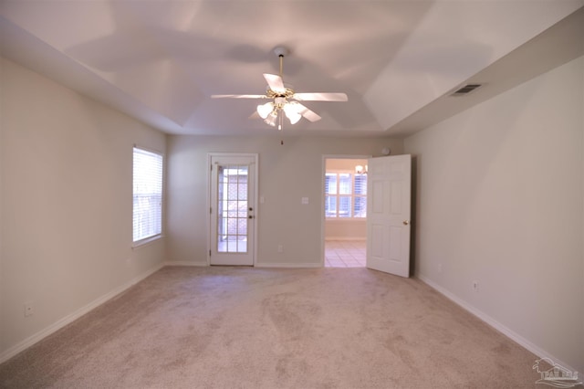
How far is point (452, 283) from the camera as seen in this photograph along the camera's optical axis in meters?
3.35

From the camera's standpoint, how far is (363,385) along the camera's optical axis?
1.83 m

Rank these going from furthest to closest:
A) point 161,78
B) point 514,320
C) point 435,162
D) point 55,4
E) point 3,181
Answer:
point 435,162
point 161,78
point 514,320
point 3,181
point 55,4

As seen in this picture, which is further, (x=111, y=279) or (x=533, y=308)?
(x=111, y=279)

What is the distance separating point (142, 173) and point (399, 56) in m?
3.80

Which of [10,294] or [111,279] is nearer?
[10,294]

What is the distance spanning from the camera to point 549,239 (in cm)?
213

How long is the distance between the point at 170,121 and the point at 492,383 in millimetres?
4484

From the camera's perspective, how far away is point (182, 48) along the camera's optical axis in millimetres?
2482

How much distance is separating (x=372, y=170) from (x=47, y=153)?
4.38 m

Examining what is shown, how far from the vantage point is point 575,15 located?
1452 mm

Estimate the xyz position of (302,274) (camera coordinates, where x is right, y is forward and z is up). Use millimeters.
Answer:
(177, 4309, -1347)

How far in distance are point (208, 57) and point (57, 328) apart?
3.05 meters

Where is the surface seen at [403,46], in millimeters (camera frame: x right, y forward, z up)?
(1004, 2295, 1332)

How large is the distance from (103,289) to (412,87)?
14.2 ft

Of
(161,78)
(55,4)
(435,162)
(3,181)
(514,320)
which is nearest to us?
(55,4)

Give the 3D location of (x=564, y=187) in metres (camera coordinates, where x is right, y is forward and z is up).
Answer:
(2.17, 2.03, 0.05)

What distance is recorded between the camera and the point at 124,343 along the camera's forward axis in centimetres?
228

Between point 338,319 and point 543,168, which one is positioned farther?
point 338,319

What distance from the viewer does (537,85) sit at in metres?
2.24

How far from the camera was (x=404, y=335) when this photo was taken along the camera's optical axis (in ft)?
8.11

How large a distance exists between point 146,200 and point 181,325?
2253 millimetres

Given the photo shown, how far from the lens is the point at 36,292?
7.52 feet
